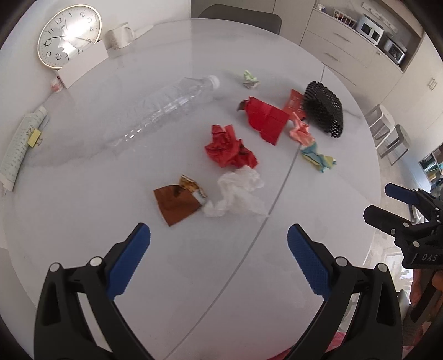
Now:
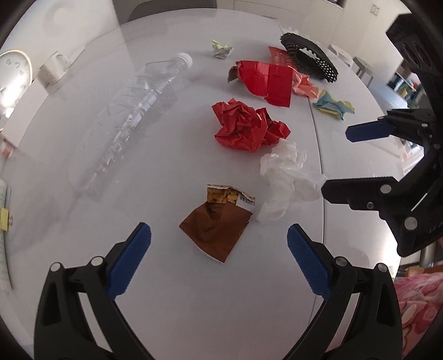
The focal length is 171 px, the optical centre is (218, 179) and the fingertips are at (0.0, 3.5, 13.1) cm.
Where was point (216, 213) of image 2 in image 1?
[179, 194]
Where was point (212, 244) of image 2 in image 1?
[168, 212]
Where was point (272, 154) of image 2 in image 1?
[233, 173]
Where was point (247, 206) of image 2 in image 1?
[199, 198]
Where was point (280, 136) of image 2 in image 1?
[247, 163]
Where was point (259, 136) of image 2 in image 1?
[226, 158]
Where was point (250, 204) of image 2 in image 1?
[202, 198]
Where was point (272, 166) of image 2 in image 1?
[225, 180]
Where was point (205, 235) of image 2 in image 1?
[166, 203]
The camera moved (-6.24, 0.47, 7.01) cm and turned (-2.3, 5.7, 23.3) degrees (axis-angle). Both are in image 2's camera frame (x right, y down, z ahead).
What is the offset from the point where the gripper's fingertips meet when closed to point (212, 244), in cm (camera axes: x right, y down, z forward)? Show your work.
Same point in image 1: (168, 212)
Lens distortion: small
Corrected for the turn = (168, 212) rotated by (2.3, -5.7, -23.3) degrees = (166, 227)
Parallax in x = 166 - 212 = -46 px
Pixels from centre = 166 - 218 = -52 px
Depth = (focal length × move right - pixels from centre × move ahead) / parallax = (171 × (-6.24) - (-52) × 7.01) / (-46) = (-1067.04 - (-364.52)) / (-46) = -702.52 / (-46) = 15.3 cm
Right of the camera ≈ -0.6 cm
Down from the camera ≈ 6.2 cm
From the fingertips = (right, down, depth) - fingertips = (-0.6, 6.2, 15.3) - (0.0, 3.5, 13.1) = (-0.6, 2.7, 2.2) cm
If I closed now, would that point be between the fingertips? no
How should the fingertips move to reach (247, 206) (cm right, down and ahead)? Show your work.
Same point in image 1: (199, 198)
Lens distortion: small
Corrected for the turn = (199, 198) rotated by (2.3, -5.7, -23.3) degrees = (190, 201)
Parallax in x = 190 - 247 = -57 px
Pixels from centre = 190 - 218 = -28 px
Depth = (focal length × move right - pixels from centre × move ahead) / parallax = (171 × (-6.24) - (-28) × 7.01) / (-57) = (-1067.04 - (-196.28)) / (-57) = -870.76 / (-57) = 15.3 cm
Right of the camera = (x - centre x) × depth / focal length = (247 - 218) × 15.3 / 171 = 2.6 cm
Down from the camera = (y - centre y) × depth / focal length = (206 - 179) × 15.3 / 171 = 2.4 cm
From the fingertips = (right, down, depth) - fingertips = (2.6, 2.4, 15.3) - (0.0, 3.5, 13.1) = (2.6, -1.1, 2.2) cm
If I closed now, would that point be between the fingertips? no
